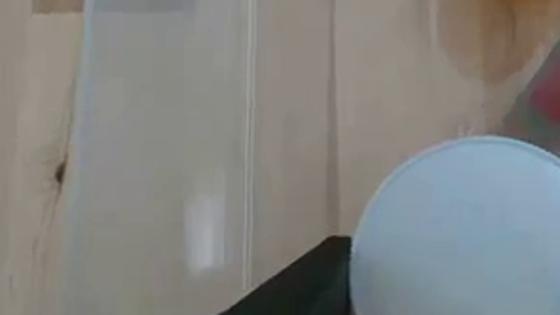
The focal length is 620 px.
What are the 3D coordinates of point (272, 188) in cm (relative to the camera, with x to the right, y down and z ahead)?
(-0.1, 0.9, 17.5)

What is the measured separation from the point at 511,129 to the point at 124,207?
4.36 inches

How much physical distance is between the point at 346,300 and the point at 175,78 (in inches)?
4.17

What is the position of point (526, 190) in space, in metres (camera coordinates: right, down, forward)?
(0.038, 0.005, 0.090)

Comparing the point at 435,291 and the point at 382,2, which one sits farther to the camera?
the point at 382,2

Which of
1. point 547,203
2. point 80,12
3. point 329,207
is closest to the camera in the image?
point 547,203

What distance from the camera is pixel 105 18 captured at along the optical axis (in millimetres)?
194

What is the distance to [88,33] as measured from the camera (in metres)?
0.19

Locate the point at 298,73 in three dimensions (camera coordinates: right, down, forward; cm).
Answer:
(0.6, -2.5, 18.1)

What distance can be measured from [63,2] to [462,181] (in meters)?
0.15

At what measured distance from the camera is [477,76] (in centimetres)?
17.3

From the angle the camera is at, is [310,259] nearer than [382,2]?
Yes

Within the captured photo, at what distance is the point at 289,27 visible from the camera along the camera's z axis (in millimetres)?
185

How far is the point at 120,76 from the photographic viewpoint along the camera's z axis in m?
0.19

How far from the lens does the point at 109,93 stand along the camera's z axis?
18.8 centimetres

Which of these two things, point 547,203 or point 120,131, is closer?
point 547,203

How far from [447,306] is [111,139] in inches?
4.79

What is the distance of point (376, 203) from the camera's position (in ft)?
0.32

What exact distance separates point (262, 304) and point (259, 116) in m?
0.10

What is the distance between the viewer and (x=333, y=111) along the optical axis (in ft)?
0.58

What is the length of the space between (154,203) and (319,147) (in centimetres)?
4.8

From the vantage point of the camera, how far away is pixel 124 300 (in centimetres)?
17.3

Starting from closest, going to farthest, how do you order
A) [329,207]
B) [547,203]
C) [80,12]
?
[547,203], [329,207], [80,12]
